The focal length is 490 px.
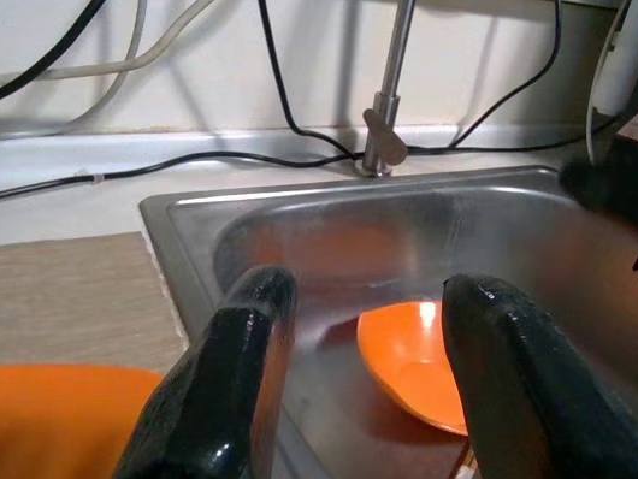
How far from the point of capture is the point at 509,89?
681 mm

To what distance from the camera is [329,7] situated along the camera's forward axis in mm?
511

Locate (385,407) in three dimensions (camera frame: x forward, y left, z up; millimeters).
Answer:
(484, -67, -169)

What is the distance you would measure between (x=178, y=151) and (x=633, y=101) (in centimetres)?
54.0

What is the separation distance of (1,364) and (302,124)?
40.0cm

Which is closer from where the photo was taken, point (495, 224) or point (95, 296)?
point (95, 296)

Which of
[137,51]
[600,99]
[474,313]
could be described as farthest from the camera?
[600,99]

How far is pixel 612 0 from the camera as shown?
0.641 m

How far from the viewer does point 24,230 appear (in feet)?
1.237

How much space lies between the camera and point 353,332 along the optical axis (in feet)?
1.834

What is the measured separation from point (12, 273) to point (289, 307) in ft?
1.005

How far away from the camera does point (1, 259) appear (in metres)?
0.339

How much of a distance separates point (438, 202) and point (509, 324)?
50.6 centimetres

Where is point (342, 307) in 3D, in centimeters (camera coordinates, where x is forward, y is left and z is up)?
(56.1, -2.7, -7.9)

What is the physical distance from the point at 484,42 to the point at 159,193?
447mm

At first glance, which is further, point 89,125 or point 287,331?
point 89,125

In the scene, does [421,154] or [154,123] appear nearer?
[154,123]

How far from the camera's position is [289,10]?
0.493 metres

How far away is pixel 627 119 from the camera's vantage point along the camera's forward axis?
592 mm

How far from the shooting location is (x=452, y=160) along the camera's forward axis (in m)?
0.640

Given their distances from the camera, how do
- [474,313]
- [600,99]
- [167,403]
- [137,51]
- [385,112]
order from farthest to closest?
1. [600,99]
2. [385,112]
3. [137,51]
4. [474,313]
5. [167,403]

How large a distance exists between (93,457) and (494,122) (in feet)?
2.169

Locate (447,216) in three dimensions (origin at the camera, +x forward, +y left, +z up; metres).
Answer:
(0.578, -0.153, 0.028)
